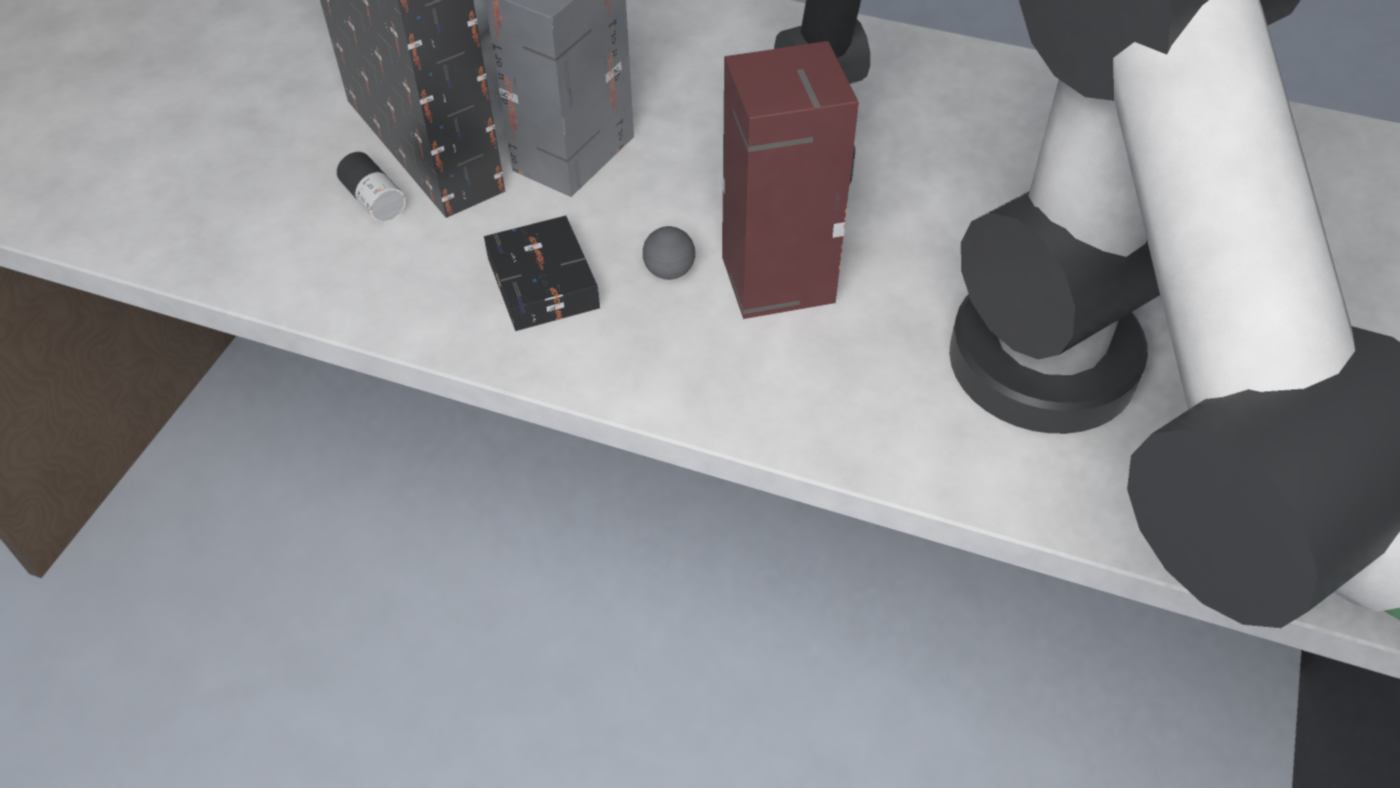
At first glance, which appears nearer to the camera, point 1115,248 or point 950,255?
point 1115,248

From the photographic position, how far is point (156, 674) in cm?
154.8

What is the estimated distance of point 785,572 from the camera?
1.636 m

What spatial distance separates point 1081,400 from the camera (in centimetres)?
88.3

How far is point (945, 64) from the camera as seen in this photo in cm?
118.9

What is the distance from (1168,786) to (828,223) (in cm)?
91.0

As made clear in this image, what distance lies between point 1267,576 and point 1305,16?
221.1cm

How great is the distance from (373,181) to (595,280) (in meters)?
0.220

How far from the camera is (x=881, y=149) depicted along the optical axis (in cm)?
111.1

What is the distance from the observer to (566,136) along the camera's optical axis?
1023 millimetres

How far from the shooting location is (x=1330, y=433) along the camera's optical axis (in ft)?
1.856

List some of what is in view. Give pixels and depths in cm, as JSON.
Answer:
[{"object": "battery", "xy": [371, 186], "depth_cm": 103.5}]

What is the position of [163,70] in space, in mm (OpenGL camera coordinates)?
(-513, 310, -1190)

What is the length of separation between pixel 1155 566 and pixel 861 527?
0.850 meters

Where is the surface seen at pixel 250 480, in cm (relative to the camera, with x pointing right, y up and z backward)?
(-62.7, -12.1, -173.4)

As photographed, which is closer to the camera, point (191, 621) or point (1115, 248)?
point (1115, 248)

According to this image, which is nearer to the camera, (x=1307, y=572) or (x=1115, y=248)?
(x=1307, y=572)

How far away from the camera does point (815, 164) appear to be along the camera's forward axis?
0.872 m
